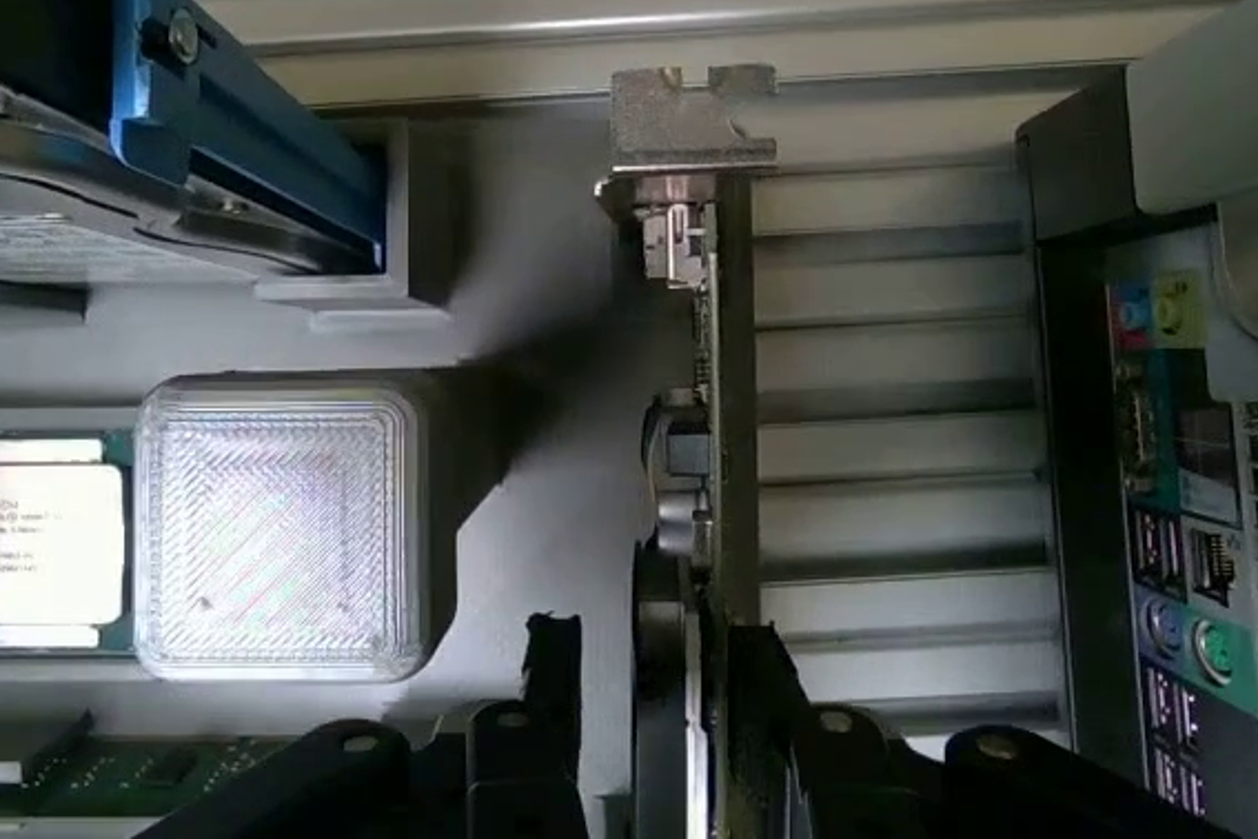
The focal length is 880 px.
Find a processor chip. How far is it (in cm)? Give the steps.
Location: (36, 529)
Edge pixels: (37, 465), (37, 624)
Span in the image = 624 - 465 = 159 px
Actual span ≈ 3.8 cm
Distance from the camera = focal length · actual span / span in the image = 880 · 3.8 / 159 = 21.0 cm
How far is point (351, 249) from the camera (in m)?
0.18
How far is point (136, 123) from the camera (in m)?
0.10
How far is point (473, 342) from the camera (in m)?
0.22
